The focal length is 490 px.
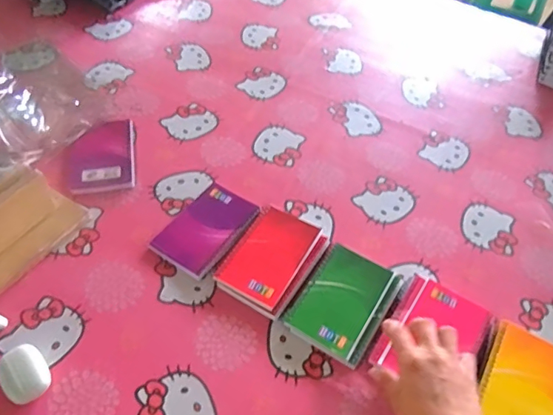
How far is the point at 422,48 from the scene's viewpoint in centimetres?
93.4

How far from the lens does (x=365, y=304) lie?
0.565 metres

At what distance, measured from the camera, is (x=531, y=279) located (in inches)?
24.21

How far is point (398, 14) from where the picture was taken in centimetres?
102.6

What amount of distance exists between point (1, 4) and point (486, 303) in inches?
38.79

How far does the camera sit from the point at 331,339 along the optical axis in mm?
534

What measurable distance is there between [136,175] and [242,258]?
0.197 meters

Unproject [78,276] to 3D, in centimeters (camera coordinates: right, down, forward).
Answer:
(-23.3, 8.1, 57.3)

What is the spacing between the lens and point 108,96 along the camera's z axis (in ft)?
2.548

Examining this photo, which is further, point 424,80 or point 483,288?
point 424,80

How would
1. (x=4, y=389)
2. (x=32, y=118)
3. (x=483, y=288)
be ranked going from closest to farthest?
(x=4, y=389), (x=483, y=288), (x=32, y=118)

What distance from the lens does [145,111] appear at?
0.762 meters

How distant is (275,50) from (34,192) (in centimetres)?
50.3

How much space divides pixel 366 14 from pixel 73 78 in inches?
23.08

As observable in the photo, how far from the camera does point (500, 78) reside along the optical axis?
2.912 feet

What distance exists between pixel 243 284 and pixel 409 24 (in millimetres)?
705

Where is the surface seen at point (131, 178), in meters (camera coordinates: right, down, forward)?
(-0.198, -0.039, 0.661)

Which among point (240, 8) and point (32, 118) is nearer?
point (32, 118)

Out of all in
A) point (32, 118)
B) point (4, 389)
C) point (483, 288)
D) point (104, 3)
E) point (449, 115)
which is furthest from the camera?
point (104, 3)

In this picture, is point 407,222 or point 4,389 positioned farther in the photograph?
point 407,222

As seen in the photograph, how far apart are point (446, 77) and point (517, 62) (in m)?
0.174

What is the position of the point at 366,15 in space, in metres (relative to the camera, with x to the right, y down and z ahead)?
(0.186, -0.396, 0.999)

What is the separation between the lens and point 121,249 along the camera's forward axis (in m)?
0.599
